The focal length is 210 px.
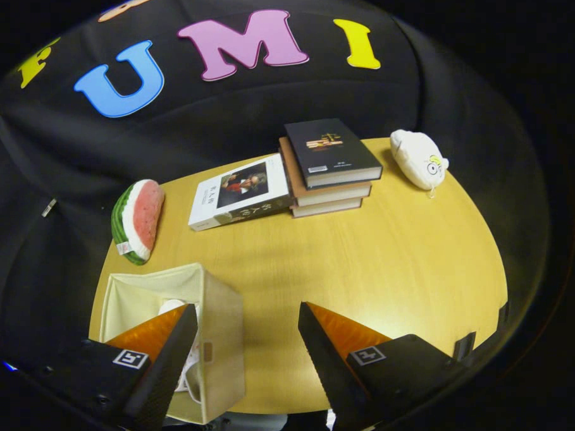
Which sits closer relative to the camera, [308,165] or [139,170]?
[308,165]

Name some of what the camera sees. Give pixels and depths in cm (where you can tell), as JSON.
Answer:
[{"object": "shoe", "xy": [170, 305]}, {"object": "single book", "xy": [240, 191], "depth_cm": 48.9}, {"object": "watermelon-slice cushion", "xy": [136, 221], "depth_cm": 44.0}, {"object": "small white plush", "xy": [419, 158], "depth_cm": 42.2}]

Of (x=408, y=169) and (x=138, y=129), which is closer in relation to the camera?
(x=408, y=169)

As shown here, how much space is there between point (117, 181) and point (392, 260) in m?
0.989

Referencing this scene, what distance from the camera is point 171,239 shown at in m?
0.505

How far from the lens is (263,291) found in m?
0.378

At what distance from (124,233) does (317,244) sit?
1.577 feet

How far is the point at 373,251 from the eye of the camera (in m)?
0.394

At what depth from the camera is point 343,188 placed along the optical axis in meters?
0.417

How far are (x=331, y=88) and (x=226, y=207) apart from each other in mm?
596

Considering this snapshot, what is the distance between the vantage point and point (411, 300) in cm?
31.0

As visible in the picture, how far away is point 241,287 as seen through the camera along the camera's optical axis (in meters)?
0.390

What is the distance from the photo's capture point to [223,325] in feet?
0.817

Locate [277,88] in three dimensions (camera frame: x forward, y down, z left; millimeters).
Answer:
(558, -478, 8)

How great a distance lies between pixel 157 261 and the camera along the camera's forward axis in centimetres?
46.4

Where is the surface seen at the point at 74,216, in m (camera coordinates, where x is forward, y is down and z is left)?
(0.590, -0.019, 0.984)

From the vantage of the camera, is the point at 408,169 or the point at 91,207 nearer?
the point at 408,169

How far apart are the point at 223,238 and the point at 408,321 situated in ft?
1.503
